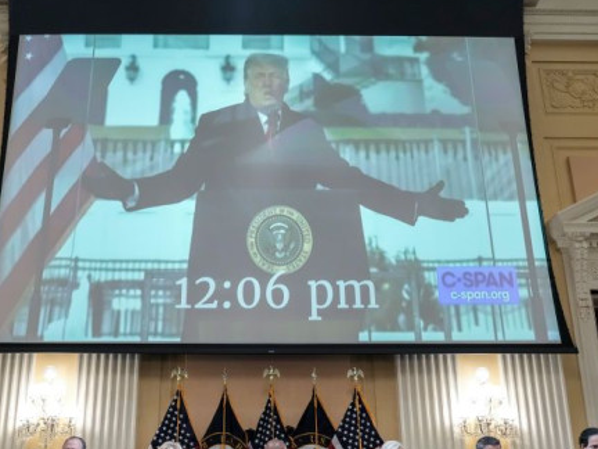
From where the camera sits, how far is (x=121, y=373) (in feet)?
21.8

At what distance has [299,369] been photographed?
6.79m

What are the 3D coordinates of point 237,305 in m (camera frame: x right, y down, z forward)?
(-0.53, 0.70, 6.67)

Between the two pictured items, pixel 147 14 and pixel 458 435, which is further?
pixel 147 14

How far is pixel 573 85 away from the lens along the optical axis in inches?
324

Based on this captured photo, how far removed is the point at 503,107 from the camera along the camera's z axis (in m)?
7.67

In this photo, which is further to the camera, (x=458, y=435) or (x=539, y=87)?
(x=539, y=87)

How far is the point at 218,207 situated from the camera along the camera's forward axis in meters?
7.05

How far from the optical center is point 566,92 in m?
8.20

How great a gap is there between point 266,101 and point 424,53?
5.56 feet

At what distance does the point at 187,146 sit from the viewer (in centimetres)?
734

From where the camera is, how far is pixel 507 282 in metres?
6.89

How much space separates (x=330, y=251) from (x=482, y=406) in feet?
6.18

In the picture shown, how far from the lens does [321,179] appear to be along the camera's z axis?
284 inches

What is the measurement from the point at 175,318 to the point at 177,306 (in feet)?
0.33

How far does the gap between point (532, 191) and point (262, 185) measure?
251cm

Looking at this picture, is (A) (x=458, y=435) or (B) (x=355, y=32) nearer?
(A) (x=458, y=435)

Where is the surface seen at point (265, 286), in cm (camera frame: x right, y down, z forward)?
(-30, 54, 675)

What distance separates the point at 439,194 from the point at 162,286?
2.67 m

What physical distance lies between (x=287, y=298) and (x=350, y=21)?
3093mm

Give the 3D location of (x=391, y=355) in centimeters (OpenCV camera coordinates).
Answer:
(81, 116, 682)
